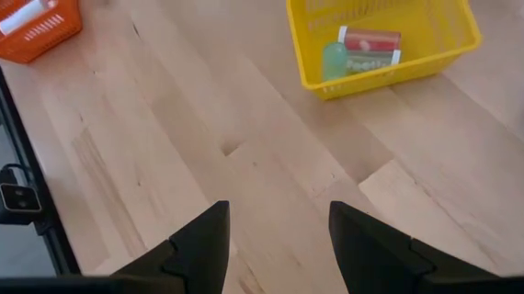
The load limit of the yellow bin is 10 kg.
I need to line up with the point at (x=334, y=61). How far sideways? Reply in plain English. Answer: Seen from the wrist camera, the point at (x=334, y=61) is offset from the fingertips by 7 cm right.
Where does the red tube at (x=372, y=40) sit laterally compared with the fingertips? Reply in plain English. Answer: The off-center distance of the red tube at (x=372, y=40) from the gripper centerline is 11 cm right.
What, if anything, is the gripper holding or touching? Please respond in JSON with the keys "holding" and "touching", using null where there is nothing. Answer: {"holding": null, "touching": null}
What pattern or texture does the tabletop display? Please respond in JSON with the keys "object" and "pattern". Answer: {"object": "tabletop", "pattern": "wood grain in joined planks"}
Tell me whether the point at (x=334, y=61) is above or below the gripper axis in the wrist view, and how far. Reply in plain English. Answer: To line the gripper up with the point at (x=334, y=61) in its own frame, it must move 5 cm up.
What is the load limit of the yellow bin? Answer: 10 kg
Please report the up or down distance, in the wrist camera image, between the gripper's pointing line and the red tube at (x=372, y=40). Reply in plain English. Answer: The TCP, moving up or down in the tool frame to center on the red tube at (x=372, y=40), needs to go 7 cm up.
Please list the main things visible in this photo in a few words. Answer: Yellow bin with small items, orange container, wooden surface, black gripper fingers
